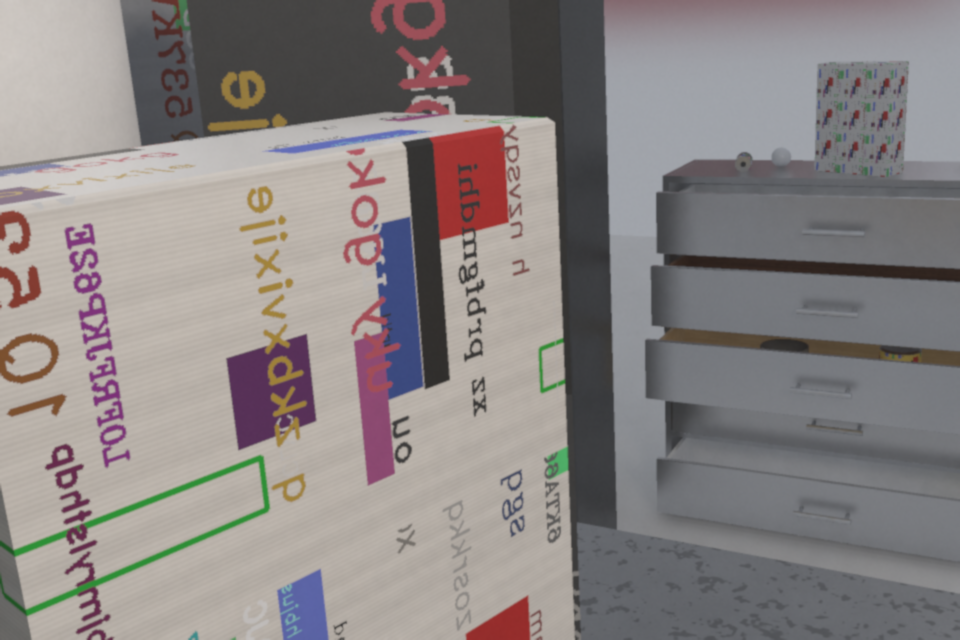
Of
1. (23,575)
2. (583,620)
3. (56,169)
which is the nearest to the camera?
(23,575)

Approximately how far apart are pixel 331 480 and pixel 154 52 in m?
0.201

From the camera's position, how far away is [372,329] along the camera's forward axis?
139 mm

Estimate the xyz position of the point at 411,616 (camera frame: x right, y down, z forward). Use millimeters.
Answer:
(-10, 43, 153)

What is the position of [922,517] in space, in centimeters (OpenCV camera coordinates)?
(83.0, 37.0, 198.6)

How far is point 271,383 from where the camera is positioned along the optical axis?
0.422 ft

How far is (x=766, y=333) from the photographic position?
200.6cm

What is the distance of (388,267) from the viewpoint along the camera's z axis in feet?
0.457

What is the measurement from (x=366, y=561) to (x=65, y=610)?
4.2 centimetres

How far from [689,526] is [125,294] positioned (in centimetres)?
218.7

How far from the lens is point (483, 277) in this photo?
152 mm

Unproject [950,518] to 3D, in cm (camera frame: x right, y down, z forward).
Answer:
(87.2, 36.8, 196.2)

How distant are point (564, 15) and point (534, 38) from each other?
62.80 inches

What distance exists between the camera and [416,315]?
0.144 metres

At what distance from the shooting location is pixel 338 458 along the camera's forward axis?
13.8 centimetres

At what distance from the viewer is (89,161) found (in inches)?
5.42

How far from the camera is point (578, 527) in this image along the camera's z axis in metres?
0.381

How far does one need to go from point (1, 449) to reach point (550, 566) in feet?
0.311

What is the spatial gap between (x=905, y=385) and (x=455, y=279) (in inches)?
74.27

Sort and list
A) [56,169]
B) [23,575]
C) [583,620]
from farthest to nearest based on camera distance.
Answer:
[583,620]
[56,169]
[23,575]

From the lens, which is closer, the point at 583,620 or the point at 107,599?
the point at 107,599

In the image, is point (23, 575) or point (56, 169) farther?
point (56, 169)

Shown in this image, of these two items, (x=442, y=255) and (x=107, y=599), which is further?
(x=442, y=255)
